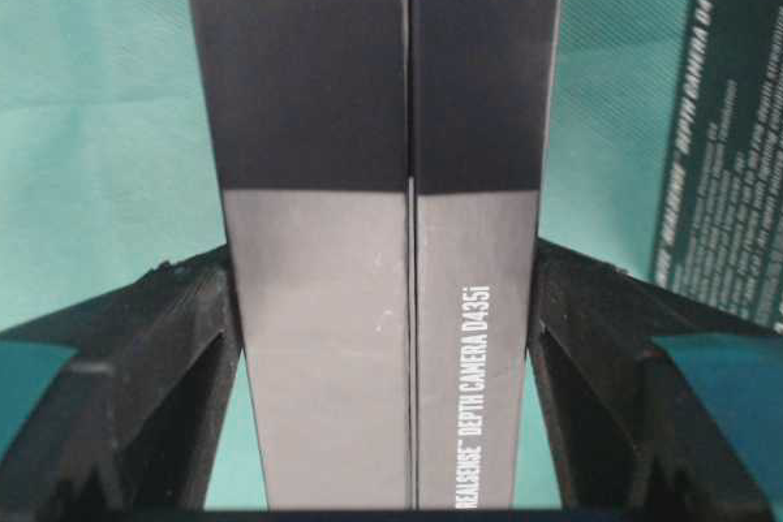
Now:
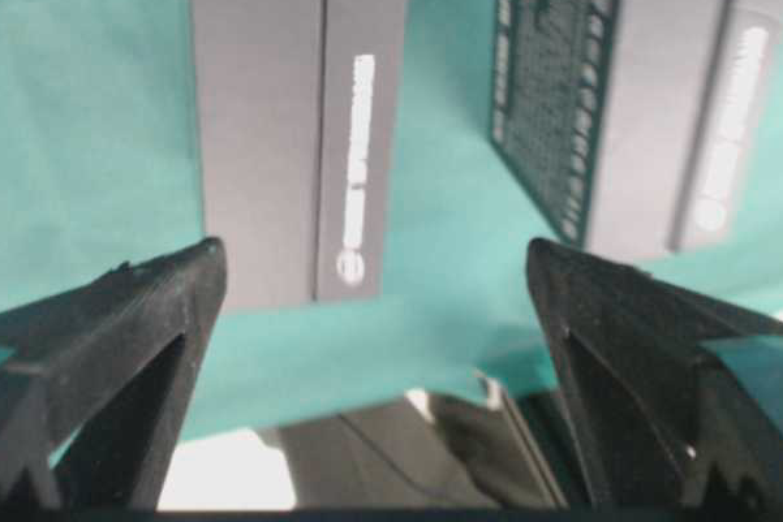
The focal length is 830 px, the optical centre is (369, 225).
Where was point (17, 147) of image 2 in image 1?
[99, 258]
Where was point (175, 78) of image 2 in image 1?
hidden
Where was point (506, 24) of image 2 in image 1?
[684, 152]
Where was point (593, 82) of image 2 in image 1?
out of view
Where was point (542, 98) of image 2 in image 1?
[728, 255]
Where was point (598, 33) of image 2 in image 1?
out of view
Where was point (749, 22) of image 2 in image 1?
out of view
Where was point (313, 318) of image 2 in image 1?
hidden
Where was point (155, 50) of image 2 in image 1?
hidden
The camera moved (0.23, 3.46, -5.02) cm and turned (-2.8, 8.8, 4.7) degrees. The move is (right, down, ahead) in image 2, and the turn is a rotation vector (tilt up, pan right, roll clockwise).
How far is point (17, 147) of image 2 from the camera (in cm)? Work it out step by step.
In image 1: (99, 258)
Lens distortion: small
With the camera's turn undone = (99, 258) rotated by (2.8, -8.8, -4.7) degrees = (-48, 247)
Disparity in y = 247 − 147 = 100 px
Pixels from centre = 247 − 225 = 22 px
Depth = (focal length × move down − pixels from centre × move ahead) / disparity = (830 × 3.46 − 22 × (-5.02)) / 100 = (2871.8 − (-110.44)) / 100 = 2982.24 / 100 = 29.8 cm
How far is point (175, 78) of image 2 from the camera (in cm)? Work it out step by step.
In image 1: hidden, so can't triangulate
Depth ≈ 29.9 cm
